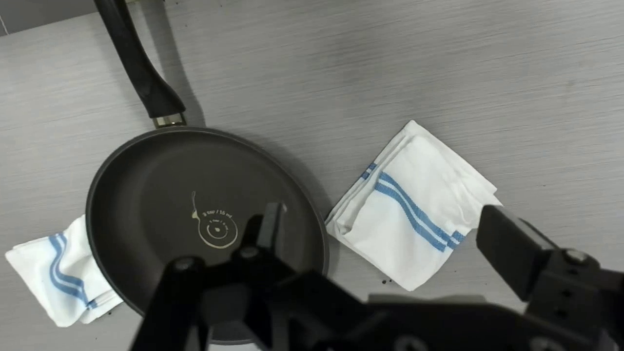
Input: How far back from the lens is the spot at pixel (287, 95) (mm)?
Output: 423 millimetres
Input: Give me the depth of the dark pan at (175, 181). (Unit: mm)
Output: 484 millimetres
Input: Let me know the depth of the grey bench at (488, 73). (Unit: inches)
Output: 15.3 inches
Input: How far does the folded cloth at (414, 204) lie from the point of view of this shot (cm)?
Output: 43.4 centimetres
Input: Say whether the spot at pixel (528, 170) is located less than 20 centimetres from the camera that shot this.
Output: No
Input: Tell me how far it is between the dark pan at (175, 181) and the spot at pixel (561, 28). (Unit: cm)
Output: 48.2 centimetres
